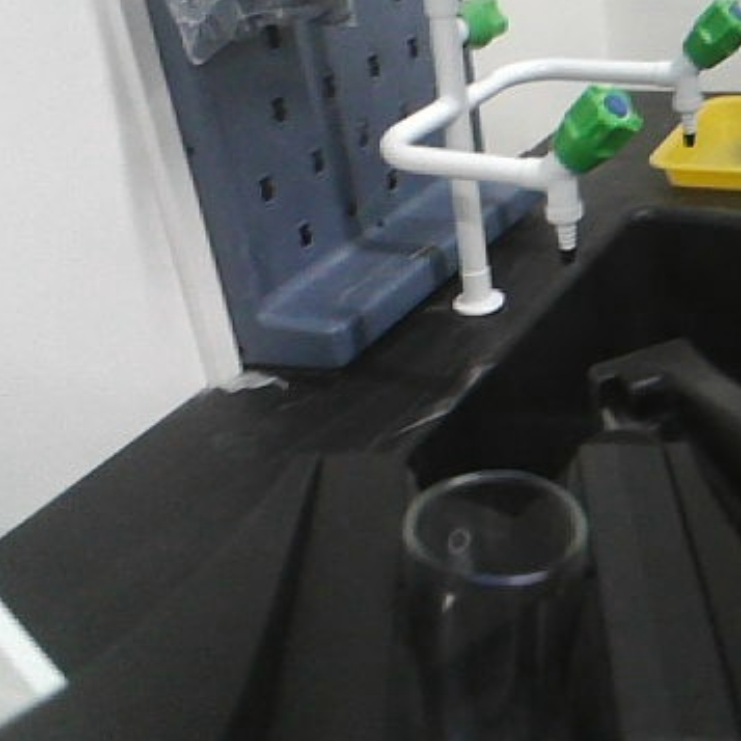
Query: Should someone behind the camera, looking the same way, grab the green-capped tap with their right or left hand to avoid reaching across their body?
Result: right
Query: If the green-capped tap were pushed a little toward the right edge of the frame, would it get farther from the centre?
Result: yes
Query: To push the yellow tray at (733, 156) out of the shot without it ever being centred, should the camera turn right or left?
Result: left
